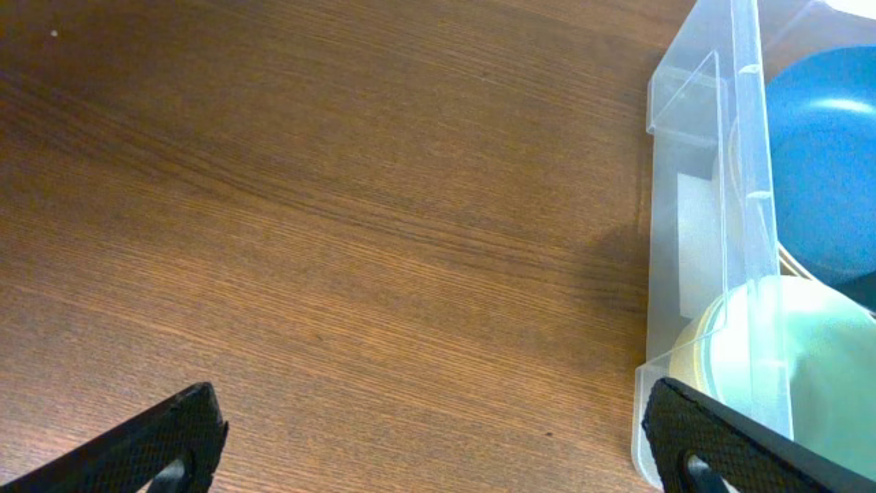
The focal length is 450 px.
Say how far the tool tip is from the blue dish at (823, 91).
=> 0.415 metres
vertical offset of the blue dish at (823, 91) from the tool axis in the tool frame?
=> 0.031 metres up
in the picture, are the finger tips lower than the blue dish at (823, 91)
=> yes
